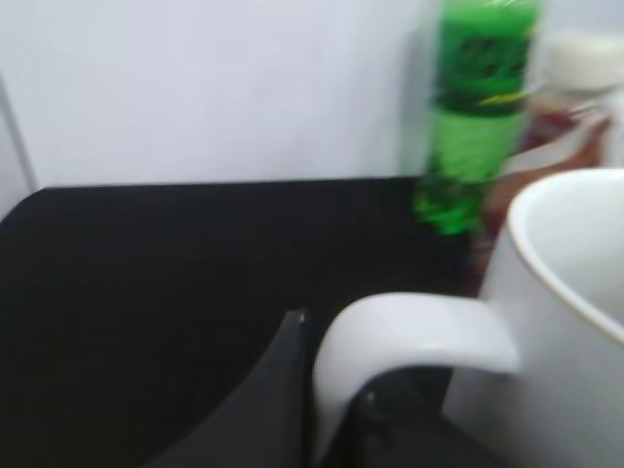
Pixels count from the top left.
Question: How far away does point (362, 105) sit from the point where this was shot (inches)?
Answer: 15.9 in

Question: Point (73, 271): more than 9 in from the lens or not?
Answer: Yes

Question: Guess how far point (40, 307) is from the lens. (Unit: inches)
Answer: 11.3 in

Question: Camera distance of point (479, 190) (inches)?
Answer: 13.1 in

